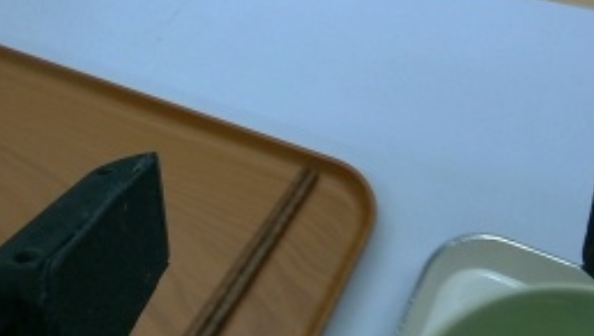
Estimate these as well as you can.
1. Estimate the distance that separates the small metal tray at (454, 268) and the chopsticks at (238, 284). Answer in m. Round it.
~0.10 metres.
2. In this picture, how far from the camera is the small metal tray at (454, 268)? Answer in m. Round it.
~0.22 metres.
3. Say how far point (505, 311) is from point (321, 44). Answer in m. Round it.
~0.24 metres.
4. What's the depth to the chopsticks at (238, 284)? Answer in m. Round it.
~0.23 metres.
5. Quick one: point (562, 42) or point (417, 146), which is farther out from the camera?
Point (562, 42).
6. Which one is closer to the lens, point (505, 311) or point (275, 325), in this image?
Point (505, 311).
7. From the camera's point of view, is point (321, 44) or point (143, 327) farther away?
Point (321, 44).
8. Distance from camera to point (157, 300): does it exceed 0.1 metres? Write 1 for yes and 0 for no.
1
